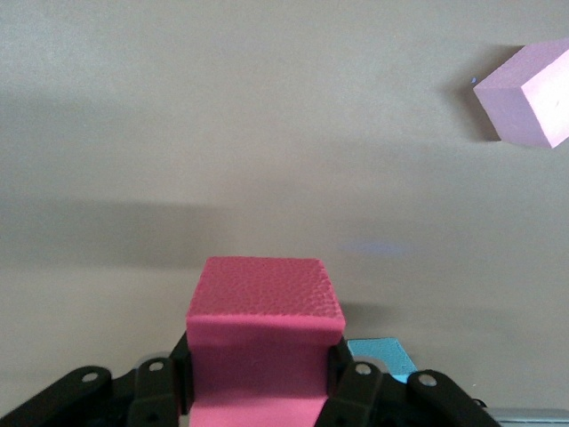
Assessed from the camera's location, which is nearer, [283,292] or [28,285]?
[283,292]

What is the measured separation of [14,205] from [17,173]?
1.17 inches

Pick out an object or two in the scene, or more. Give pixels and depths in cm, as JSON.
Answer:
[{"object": "deep pink block", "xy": [264, 330], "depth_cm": 12.6}]

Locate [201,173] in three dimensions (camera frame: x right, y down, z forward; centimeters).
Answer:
(-7.8, -4.0, 31.3)

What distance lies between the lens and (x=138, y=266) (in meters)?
0.334

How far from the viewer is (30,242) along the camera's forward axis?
31.4 cm

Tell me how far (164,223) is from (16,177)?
12.8 centimetres

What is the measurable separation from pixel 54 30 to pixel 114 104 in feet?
0.214

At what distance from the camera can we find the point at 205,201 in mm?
321

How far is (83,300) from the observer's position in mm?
337

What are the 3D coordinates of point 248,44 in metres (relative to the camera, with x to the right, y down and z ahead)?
(-0.032, -0.143, 0.285)

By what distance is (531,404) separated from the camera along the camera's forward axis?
1.498 feet

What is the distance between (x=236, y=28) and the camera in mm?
280

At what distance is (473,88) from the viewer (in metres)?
0.317

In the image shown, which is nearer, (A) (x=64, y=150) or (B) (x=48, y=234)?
(A) (x=64, y=150)

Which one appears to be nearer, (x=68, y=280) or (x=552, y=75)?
(x=552, y=75)

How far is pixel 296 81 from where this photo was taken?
0.977ft

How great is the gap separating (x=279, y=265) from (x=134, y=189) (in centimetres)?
20.5
